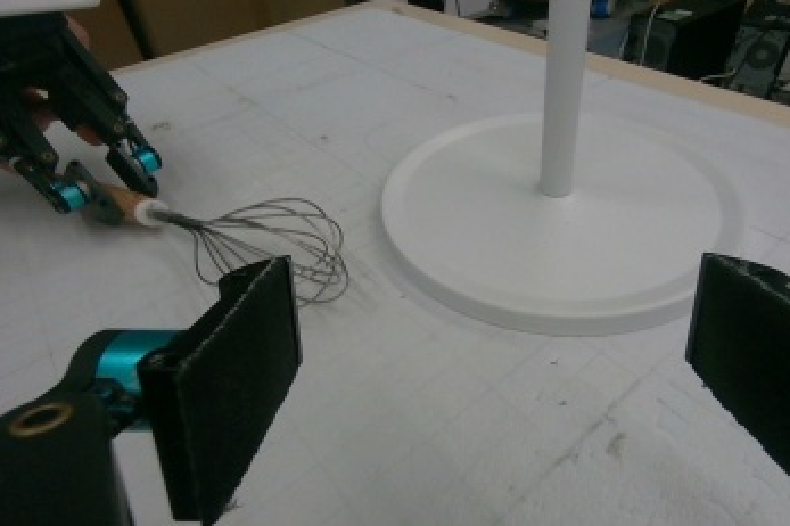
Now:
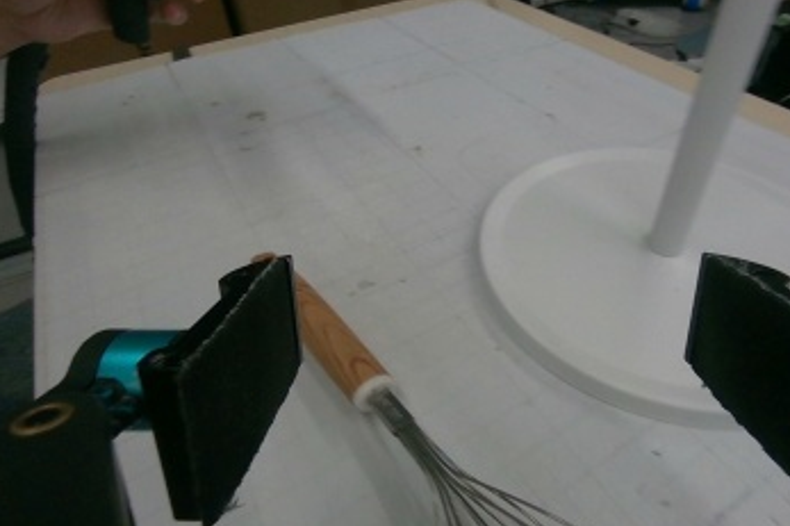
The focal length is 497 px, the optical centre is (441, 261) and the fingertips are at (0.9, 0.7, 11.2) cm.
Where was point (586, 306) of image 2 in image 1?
[483, 247]
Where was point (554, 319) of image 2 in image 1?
[453, 262]
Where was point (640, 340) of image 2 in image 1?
[536, 269]
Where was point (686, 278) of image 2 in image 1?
[577, 214]
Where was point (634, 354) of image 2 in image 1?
[529, 281]
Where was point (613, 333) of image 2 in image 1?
[510, 266]
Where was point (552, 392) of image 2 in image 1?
[455, 327]
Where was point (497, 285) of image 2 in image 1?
[398, 242]
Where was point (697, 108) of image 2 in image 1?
[553, 62]
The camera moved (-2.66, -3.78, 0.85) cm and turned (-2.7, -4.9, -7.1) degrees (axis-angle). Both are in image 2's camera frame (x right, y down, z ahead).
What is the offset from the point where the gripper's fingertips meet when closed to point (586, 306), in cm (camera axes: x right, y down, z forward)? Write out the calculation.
Same point in image 1: (483, 247)
Lens distortion: small
With the camera's turn undone = (483, 247) rotated by (2.7, 4.9, 7.1) degrees = (529, 231)
Parallax in y = 231 - 306 = -75 px
Pixels from centre = 231 - 261 = -30 px
Depth = (focal length × move down - pixels from centre × move ahead) / parallax = (497 × (-3.78) - (-30) × 0.85) / (-75) = (-1878.66 - (-25.5)) / (-75) = -1853.16 / (-75) = 24.7 cm
Right of the camera = (x - centre x) × depth / focal length = (586 - 441) × 24.7 / 497 = 7.2 cm
Down from the camera = (y - centre y) × depth / focal length = (306 - 261) × 24.7 / 497 = 2.2 cm
Offset = (right, down, depth) - fingertips = (7.2, 2.2, 24.7) - (0.9, 0.7, 11.2) = (6.3, 1.5, 13.5) cm
Between the fingers? no
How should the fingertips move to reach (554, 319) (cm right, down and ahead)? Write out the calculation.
Same point in image 1: (453, 262)
Lens distortion: small
With the camera's turn undone = (453, 262) rotated by (2.7, 4.9, 7.1) degrees = (497, 243)
Parallax in y = 243 - 319 = -76 px
Pixels from centre = 243 - 261 = -18 px
Depth = (focal length × move down - pixels from centre × move ahead) / parallax = (497 × (-3.78) - (-18) × 0.85) / (-76) = (-1878.66 - (-15.3)) / (-76) = -1863.36 / (-76) = 24.5 cm
Right of the camera = (x - centre x) × depth / focal length = (554 - 441) × 24.5 / 497 = 5.6 cm
Down from the camera = (y - centre y) × depth / focal length = (319 - 261) × 24.5 / 497 = 2.9 cm
Offset = (right, down, depth) - fingertips = (5.6, 2.9, 24.5) - (0.9, 0.7, 11.2) = (4.7, 2.2, 13.3) cm
Between the fingers? no
